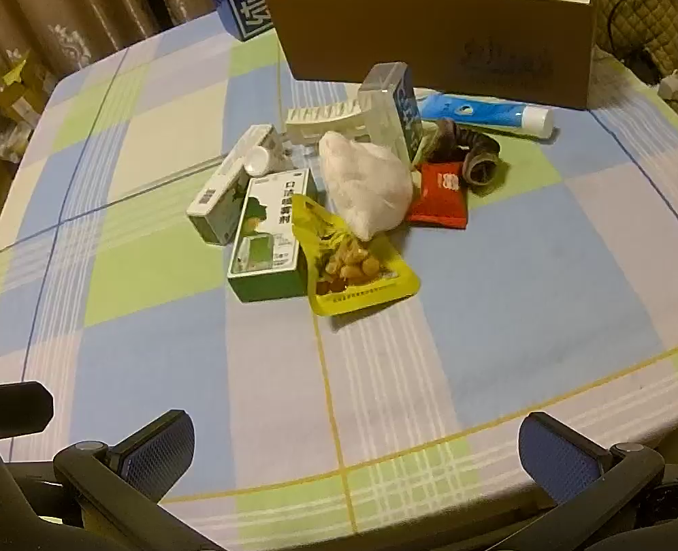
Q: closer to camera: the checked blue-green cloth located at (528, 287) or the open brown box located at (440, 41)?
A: the checked blue-green cloth
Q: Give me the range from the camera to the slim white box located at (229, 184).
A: 37.2 centimeters
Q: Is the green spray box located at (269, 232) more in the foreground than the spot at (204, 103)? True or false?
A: true
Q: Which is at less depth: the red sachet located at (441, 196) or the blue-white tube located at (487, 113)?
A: the red sachet
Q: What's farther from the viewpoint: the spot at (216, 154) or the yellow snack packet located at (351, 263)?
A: the spot at (216, 154)
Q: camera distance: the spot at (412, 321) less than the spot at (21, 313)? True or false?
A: true
